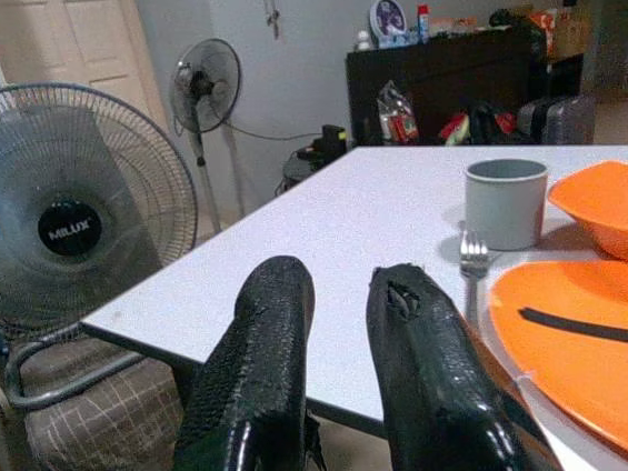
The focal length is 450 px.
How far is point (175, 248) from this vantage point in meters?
0.855

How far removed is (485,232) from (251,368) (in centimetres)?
44.6

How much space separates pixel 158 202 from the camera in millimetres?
807

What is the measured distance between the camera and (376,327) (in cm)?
9.0

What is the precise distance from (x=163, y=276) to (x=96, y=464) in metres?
0.406

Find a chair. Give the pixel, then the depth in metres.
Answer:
[76,417], 0.713 metres

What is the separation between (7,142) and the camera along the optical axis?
2.238ft

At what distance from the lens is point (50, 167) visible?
2.313ft

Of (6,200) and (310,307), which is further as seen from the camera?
(6,200)

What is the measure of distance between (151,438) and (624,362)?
2.328 feet

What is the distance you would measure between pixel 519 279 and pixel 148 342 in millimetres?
332

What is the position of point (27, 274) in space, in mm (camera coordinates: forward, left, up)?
(704, 453, -63)

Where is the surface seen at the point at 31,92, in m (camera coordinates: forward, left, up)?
(0.700, 0.442, 0.224)

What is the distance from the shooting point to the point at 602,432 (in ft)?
0.813

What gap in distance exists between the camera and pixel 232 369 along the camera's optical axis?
6.3cm

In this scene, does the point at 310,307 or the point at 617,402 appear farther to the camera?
the point at 617,402

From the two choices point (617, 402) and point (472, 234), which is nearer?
point (617, 402)

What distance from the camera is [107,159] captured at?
74.9cm
